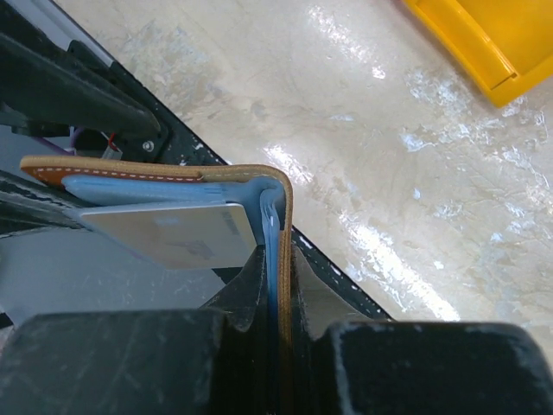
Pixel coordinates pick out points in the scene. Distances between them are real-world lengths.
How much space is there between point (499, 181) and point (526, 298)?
0.105m

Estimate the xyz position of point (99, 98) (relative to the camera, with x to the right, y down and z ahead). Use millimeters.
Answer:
(-70, -43, 128)

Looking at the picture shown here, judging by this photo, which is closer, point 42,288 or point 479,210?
point 479,210

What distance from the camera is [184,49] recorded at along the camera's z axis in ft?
1.275

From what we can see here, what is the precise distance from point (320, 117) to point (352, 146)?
0.045m

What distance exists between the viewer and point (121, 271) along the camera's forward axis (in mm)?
475

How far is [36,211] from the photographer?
123 millimetres

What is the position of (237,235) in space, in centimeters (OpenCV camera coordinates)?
(-1.9, 0.9, 13.9)

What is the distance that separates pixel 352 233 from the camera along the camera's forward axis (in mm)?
345

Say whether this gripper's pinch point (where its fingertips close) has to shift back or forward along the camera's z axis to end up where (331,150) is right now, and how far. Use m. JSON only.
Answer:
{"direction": "forward", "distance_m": 0.191}

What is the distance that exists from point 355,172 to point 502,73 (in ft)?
0.461

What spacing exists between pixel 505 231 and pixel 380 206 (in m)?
0.108

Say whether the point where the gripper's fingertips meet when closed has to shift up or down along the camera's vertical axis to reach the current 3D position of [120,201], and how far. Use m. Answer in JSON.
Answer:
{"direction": "up", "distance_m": 0.022}

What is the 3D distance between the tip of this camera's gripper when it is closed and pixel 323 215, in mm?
209

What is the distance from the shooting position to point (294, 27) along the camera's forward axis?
0.335 metres

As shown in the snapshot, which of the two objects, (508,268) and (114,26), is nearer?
(508,268)

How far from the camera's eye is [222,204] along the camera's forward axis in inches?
4.37

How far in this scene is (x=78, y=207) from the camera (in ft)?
0.382

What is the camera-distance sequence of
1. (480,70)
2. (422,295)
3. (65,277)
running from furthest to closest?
(65,277) > (422,295) > (480,70)

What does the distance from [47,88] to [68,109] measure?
0.011 meters

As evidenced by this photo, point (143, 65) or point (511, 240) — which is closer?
point (511, 240)

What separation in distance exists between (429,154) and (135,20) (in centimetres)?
37.6

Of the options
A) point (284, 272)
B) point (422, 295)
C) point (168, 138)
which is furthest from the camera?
point (168, 138)

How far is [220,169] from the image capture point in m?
0.104

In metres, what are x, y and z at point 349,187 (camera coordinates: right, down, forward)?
(0.066, -0.025, 0.339)

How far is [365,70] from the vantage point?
315mm

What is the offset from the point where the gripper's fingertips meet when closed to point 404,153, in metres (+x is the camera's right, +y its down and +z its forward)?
(0.114, -0.073, 0.164)
